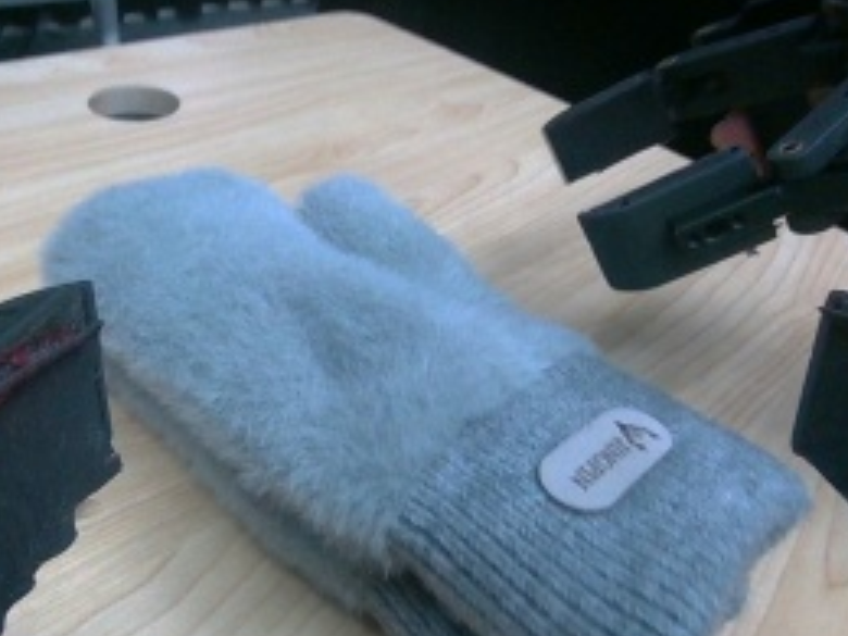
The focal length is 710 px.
Operator: Looking at the small label, how wide is it?
Robot: ~15 millimetres
